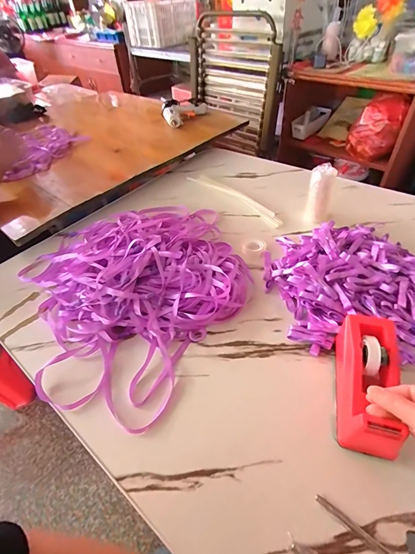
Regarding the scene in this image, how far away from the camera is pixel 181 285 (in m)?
0.483

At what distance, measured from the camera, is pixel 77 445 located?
103.7 cm

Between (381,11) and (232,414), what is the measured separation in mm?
1734

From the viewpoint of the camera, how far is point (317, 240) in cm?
54.3

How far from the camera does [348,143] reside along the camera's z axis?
1.478 metres

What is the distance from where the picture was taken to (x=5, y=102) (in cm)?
116.0

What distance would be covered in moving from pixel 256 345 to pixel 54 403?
29.5 cm

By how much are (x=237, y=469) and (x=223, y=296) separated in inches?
8.84

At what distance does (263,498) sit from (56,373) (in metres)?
0.319

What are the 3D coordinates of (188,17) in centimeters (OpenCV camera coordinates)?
(-14.4, -194.3, 215.9)

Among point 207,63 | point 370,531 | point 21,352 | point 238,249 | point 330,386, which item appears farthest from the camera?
point 207,63

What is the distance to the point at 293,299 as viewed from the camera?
0.479 meters

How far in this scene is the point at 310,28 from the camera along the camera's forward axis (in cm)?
149.8

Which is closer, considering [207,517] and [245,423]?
[207,517]

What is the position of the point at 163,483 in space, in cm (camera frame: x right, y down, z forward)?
(-5.0, 23.3, 32.5)

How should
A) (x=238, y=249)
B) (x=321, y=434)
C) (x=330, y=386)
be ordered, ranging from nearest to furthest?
(x=321, y=434)
(x=330, y=386)
(x=238, y=249)

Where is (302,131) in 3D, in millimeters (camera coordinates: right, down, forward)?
(547, -833, 1650)

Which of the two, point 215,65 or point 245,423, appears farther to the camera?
point 215,65

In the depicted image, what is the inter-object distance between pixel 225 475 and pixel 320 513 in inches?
4.06

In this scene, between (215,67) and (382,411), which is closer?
(382,411)

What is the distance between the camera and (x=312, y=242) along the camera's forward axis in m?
0.540

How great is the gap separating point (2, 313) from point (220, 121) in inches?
39.20

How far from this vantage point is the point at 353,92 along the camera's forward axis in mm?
1660
